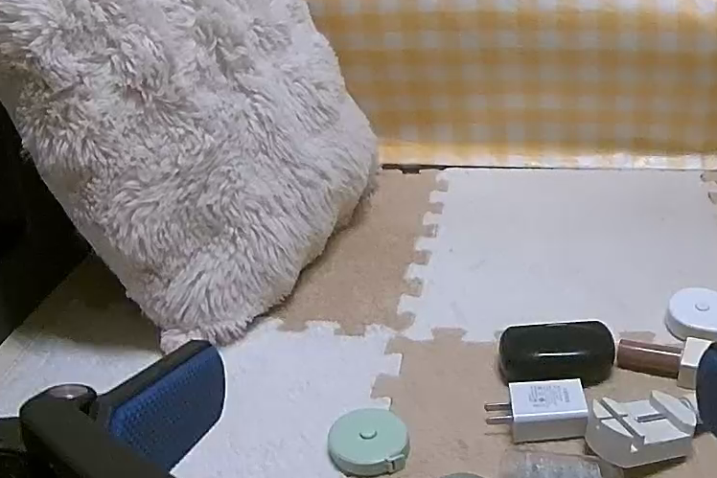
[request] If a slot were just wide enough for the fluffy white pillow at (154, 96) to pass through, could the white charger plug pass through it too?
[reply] Yes.
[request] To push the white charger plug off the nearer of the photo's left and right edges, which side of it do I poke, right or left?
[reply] Left.
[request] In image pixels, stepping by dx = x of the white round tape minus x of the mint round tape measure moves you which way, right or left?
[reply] Right.
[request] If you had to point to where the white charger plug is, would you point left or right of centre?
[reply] Right.
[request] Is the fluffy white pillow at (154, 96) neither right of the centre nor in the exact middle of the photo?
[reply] Yes.
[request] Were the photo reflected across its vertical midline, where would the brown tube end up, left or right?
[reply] Left.
